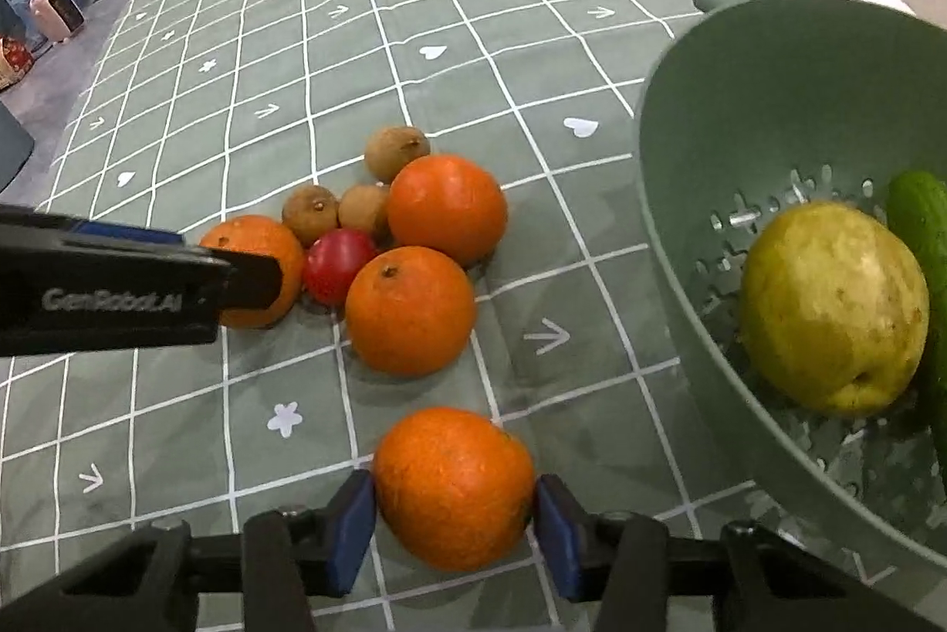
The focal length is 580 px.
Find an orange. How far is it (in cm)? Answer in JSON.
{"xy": [454, 480], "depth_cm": 12.2}
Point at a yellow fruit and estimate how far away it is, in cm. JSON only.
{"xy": [832, 293], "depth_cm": 12.4}
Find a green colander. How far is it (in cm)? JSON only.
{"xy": [784, 100], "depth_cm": 17.3}
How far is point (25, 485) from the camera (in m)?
0.21
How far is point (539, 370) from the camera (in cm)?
19.3
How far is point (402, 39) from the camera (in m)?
0.30
